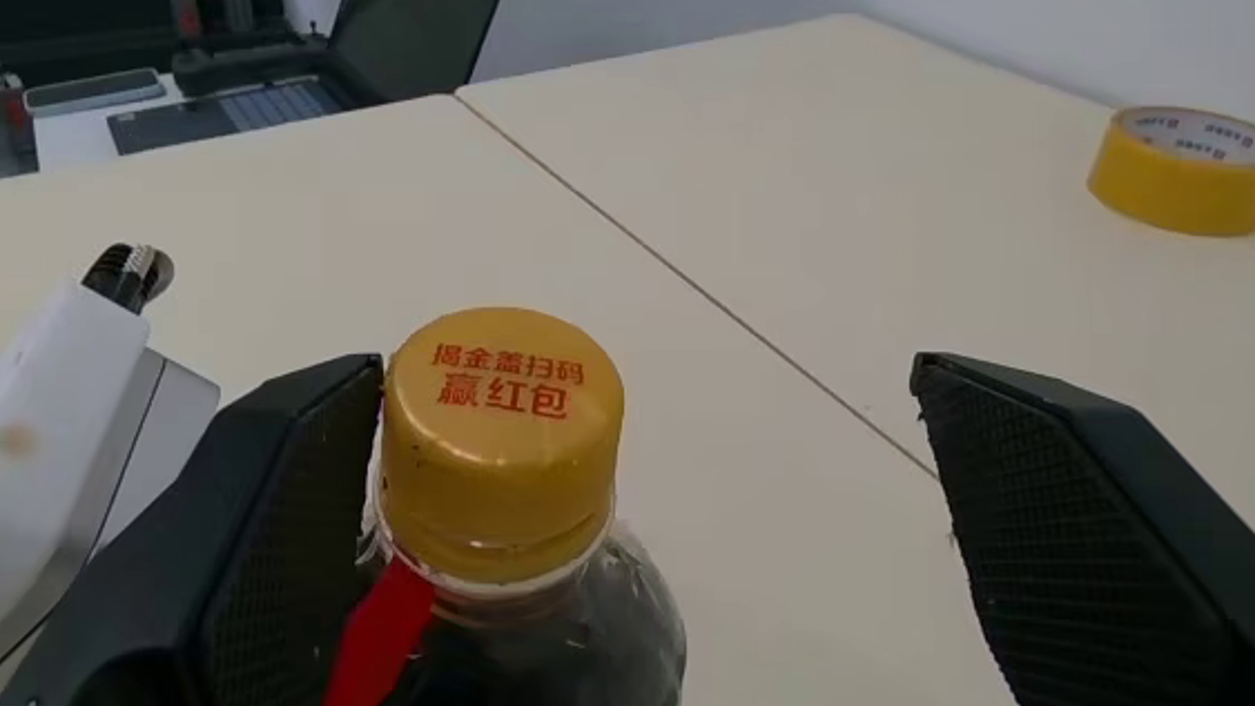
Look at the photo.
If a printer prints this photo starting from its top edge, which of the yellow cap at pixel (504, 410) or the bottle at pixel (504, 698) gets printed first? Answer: the yellow cap
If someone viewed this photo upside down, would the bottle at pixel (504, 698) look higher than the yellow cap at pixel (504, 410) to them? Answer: yes
